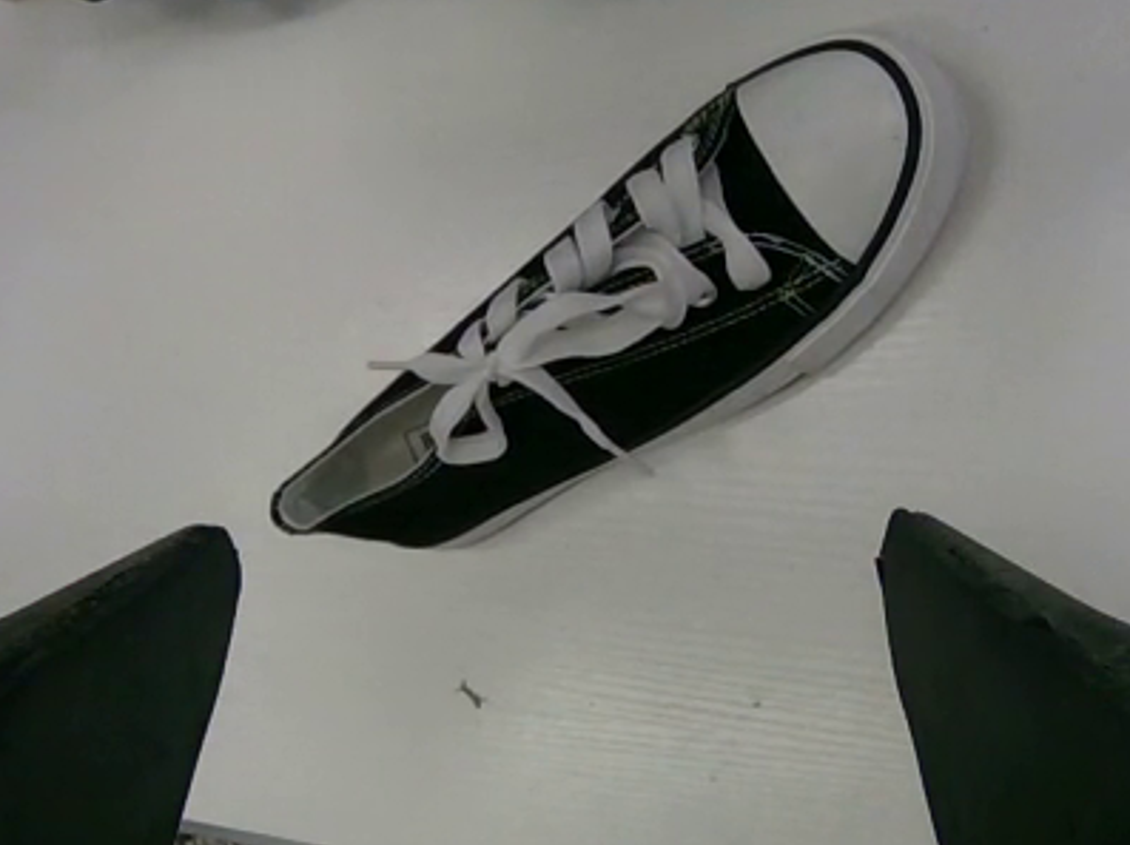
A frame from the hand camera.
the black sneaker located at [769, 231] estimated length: 241 mm
